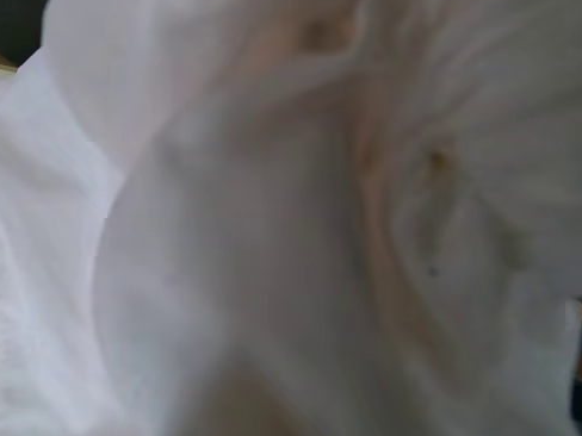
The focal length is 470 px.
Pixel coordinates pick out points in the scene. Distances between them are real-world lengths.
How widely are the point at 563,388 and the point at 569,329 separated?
0.016 meters

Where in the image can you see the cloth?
(297, 212)

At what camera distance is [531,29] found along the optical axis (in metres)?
0.123

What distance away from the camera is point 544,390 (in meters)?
0.135

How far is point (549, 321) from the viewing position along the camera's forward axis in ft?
0.451

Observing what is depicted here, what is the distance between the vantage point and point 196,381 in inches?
4.76

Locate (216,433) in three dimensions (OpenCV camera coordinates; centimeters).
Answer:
(-1.8, 5.3, 11.6)

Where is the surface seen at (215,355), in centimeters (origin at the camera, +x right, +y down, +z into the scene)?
(-1.9, 3.5, 12.1)

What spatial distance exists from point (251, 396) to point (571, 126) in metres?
0.108

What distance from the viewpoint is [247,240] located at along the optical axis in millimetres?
128

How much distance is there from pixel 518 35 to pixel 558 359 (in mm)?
89

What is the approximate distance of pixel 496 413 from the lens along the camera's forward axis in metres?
0.135

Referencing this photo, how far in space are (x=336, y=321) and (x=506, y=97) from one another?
0.244 feet

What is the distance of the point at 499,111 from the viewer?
0.129 m

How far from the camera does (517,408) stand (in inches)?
5.36
